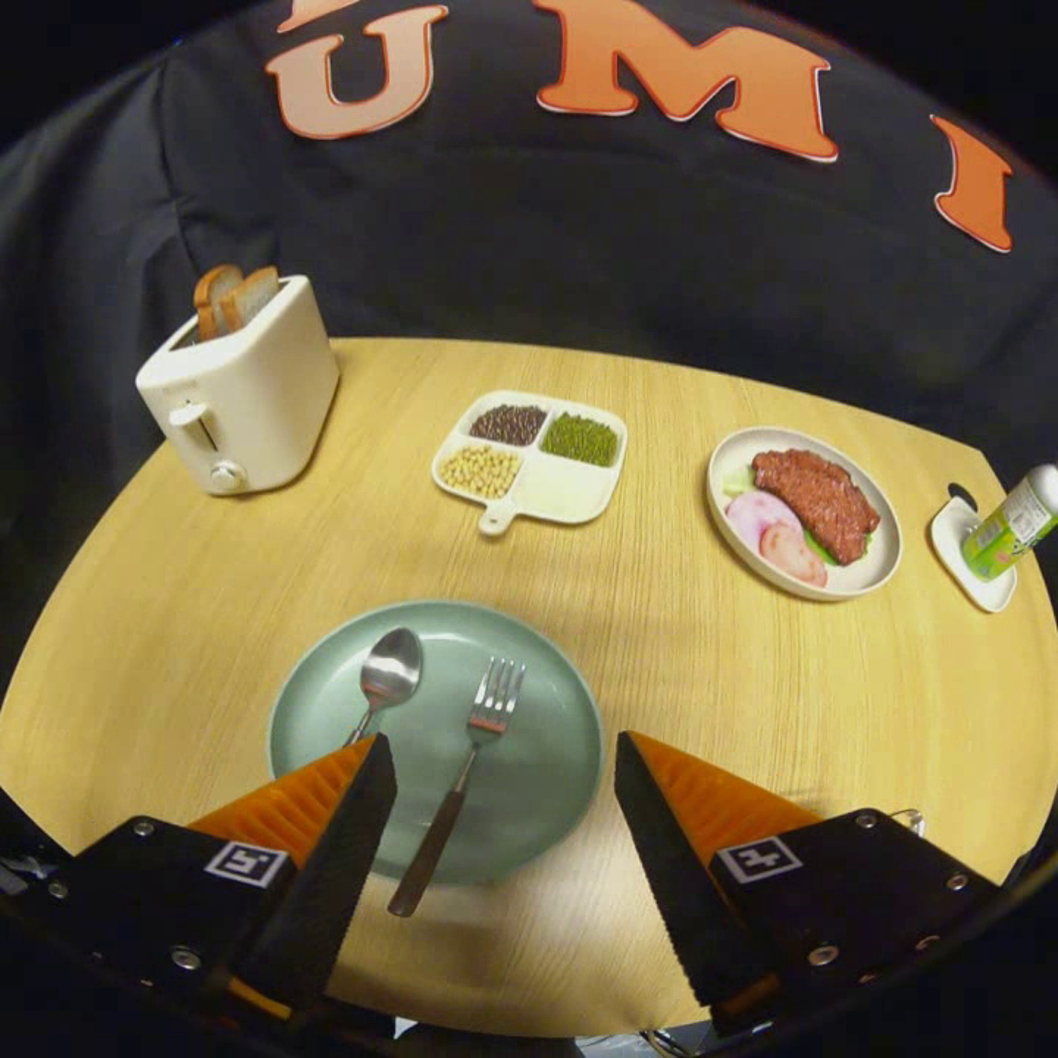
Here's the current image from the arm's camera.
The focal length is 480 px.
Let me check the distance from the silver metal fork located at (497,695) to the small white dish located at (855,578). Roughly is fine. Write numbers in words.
Three hundred fifteen millimetres
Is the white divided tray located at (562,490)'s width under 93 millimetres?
No
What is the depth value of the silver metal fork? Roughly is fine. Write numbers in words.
Two hundred ninety-two millimetres
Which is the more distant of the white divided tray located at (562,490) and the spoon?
The white divided tray
